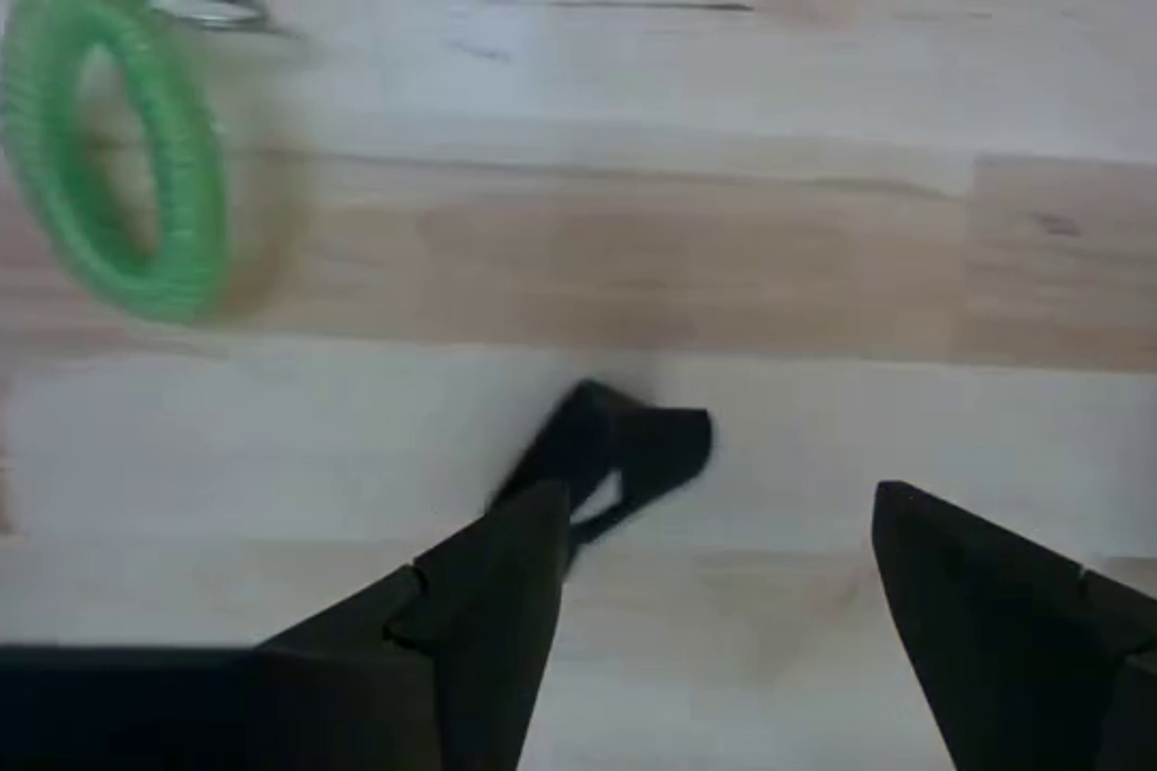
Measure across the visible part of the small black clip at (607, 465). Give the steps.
Actual size ~ 2.8 cm
Endpoints: (546, 423), (657, 500)
Apparent size = sqrt((657 - 546)**2 + (500 - 423)**2) = 135 px
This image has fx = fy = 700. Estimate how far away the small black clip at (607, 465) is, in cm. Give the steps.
Distance = focal length * actual size / apparent size = 700 * 2.8 / 135 = 14.5 cm
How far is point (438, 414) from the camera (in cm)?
14.0
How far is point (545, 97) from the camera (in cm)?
12.8
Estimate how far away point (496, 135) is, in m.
0.129
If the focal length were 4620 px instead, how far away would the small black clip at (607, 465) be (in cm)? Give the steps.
Distance = focal length * actual size / apparent size = 4620 * 2.8 / 135 = 95.8 cm
